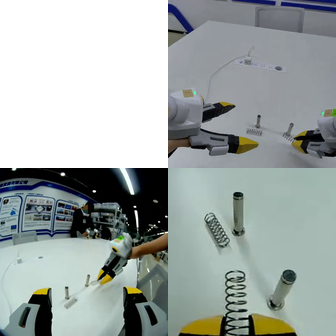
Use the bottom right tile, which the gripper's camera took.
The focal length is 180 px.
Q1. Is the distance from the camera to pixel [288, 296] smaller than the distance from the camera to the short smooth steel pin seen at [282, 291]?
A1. Nope

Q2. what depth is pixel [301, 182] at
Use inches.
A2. 12.4

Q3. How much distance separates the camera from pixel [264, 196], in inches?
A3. 11.0

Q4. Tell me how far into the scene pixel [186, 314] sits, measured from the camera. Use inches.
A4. 6.4

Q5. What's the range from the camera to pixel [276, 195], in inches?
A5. 11.2

